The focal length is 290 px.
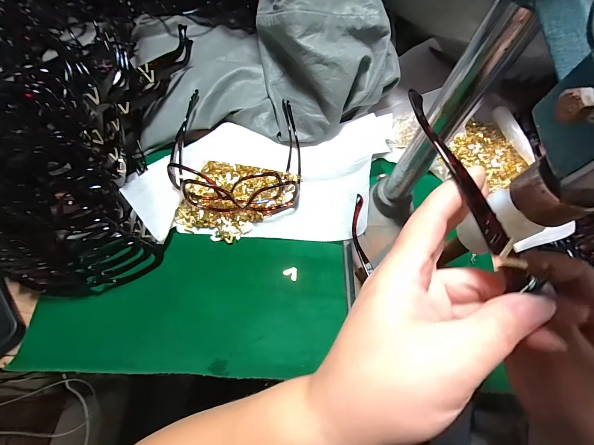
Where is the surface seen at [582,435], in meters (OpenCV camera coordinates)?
(0.148, 0.110, 0.149)

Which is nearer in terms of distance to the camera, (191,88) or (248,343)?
(248,343)

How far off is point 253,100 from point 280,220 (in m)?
0.169

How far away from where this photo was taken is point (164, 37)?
509mm

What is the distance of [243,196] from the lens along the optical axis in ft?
1.206

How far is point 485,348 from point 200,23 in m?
0.623

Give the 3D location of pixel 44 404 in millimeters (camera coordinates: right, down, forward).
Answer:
(-566, 409, 644)

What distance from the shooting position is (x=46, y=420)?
648mm

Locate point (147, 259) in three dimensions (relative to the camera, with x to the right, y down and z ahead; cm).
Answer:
(-17.9, 4.4, 34.3)

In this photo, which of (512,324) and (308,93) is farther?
(308,93)

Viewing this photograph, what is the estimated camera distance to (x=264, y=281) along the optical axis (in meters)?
0.334

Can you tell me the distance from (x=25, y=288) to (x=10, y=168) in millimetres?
135

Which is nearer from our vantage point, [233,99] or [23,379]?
[233,99]

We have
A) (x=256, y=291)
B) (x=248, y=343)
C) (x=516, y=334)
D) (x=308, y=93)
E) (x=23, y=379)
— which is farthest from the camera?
(x=23, y=379)

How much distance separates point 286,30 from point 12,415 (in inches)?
35.63

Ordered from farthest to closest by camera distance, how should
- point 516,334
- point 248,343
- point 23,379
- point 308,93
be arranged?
point 23,379, point 308,93, point 248,343, point 516,334

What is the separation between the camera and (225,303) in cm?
32.1

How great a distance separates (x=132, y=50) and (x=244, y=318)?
473mm

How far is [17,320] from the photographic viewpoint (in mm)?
303

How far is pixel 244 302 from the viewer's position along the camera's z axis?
32.2 cm

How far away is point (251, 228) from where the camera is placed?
0.358 m

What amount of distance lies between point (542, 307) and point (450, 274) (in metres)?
0.040

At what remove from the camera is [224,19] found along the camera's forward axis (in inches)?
20.40
